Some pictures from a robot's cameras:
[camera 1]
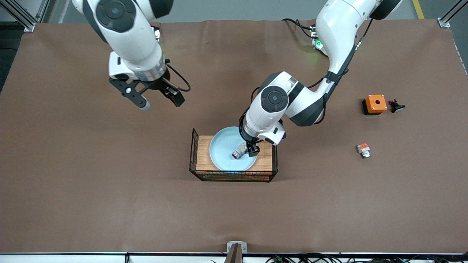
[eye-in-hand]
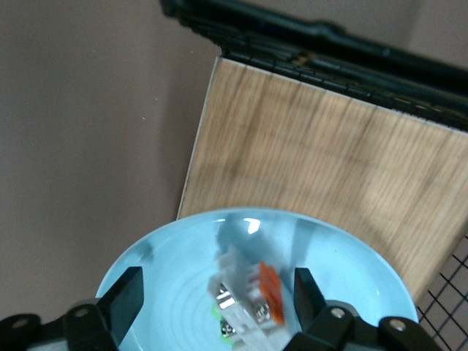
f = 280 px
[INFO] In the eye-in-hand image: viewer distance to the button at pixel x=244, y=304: 14.3 centimeters.
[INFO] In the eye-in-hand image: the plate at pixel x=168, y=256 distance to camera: 16.0 centimeters.
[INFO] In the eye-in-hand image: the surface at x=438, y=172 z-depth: 14.5 centimeters.
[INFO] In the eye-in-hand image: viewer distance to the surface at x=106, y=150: 31.1 centimeters.
